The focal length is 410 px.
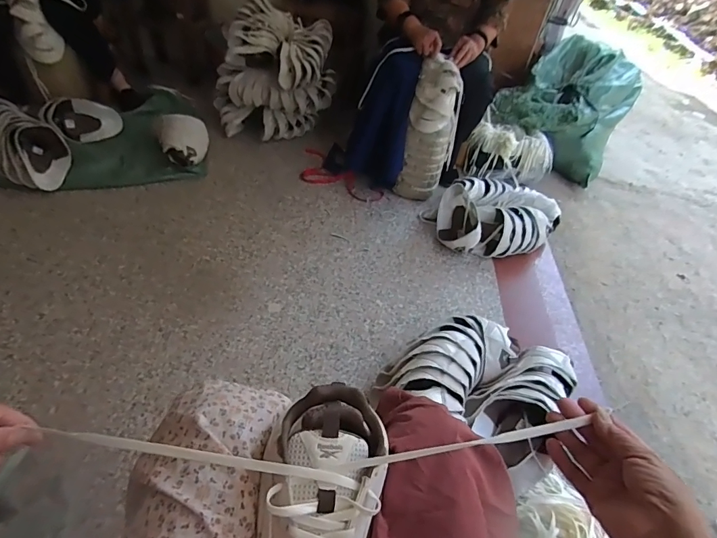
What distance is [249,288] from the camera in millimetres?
1117

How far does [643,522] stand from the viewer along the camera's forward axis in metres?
0.31

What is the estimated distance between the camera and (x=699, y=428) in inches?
42.44

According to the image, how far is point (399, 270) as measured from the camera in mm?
1263

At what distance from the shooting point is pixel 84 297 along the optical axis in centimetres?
103.7

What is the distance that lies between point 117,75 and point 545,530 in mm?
2133

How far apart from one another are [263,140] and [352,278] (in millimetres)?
856

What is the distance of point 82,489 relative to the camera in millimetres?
719

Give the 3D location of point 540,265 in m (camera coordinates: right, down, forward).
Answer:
(0.614, -0.010, 1.376)

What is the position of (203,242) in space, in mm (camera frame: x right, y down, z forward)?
(-467, -78, 1229)

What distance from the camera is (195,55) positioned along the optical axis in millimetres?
2075

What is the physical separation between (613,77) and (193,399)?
2392mm

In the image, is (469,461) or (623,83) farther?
(623,83)

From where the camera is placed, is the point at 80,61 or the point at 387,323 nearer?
the point at 387,323

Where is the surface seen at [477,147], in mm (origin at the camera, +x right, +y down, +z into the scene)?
(505, -516, 1727)

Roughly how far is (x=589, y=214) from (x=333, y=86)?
1275mm

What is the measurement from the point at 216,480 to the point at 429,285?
942 mm

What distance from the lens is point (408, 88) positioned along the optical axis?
53.13 inches

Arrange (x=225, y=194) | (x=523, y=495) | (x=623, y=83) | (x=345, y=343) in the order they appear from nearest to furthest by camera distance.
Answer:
(x=523, y=495) < (x=345, y=343) < (x=225, y=194) < (x=623, y=83)

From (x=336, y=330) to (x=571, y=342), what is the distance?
0.66 m

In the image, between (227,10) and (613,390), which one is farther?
(227,10)

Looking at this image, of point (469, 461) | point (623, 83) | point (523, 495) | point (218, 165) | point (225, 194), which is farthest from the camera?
point (623, 83)

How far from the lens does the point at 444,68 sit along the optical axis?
129.9 cm
